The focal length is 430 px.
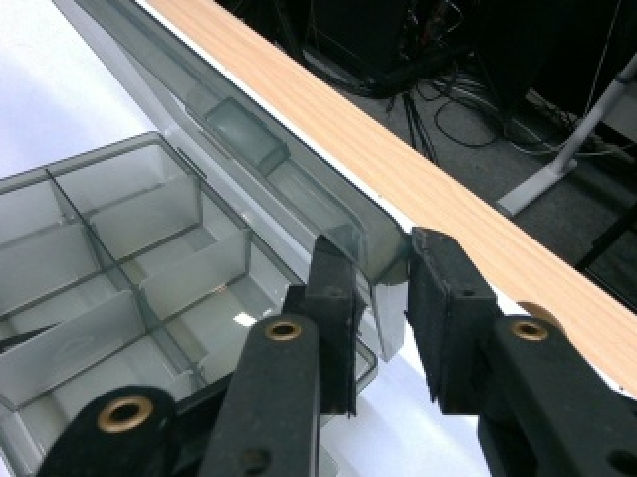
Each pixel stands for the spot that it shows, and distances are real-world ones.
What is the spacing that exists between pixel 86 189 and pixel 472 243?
27.8cm

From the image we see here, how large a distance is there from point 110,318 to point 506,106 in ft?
5.22

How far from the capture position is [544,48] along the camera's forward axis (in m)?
1.28

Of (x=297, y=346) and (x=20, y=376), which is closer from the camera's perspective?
(x=297, y=346)

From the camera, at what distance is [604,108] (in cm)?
127.3

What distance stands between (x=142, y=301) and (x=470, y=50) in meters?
1.97

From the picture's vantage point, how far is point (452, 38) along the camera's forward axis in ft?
5.88

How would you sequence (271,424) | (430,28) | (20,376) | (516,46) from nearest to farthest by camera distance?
1. (271,424)
2. (20,376)
3. (516,46)
4. (430,28)

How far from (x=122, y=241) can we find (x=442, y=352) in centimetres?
21.6

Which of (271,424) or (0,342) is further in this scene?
(0,342)

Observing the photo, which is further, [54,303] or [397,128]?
[397,128]

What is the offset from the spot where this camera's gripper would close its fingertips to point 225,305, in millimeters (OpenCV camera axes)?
(-68, 32, 138)

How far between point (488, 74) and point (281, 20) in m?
0.84

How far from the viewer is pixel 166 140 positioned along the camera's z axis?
0.884 ft

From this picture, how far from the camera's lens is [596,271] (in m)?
1.25

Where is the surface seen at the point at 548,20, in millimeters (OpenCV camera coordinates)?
(706, -669, 1274)

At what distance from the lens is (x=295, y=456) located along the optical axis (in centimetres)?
4.7

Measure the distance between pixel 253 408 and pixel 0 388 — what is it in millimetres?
180

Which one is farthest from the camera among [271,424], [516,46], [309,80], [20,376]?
[516,46]

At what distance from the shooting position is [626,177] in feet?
5.24

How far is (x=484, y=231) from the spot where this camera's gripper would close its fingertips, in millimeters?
276

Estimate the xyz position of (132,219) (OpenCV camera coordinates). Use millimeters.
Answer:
(-101, -10, 242)

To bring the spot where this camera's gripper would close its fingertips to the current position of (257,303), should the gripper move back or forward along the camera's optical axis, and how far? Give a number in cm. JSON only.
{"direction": "forward", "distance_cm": 14.2}

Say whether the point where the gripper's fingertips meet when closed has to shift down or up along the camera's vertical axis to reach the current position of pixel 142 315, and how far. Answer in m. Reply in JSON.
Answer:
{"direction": "down", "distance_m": 0.031}

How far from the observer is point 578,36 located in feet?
4.67

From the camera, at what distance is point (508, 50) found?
4.907ft

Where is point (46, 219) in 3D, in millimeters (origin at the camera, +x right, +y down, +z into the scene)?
(-157, -11, 259)
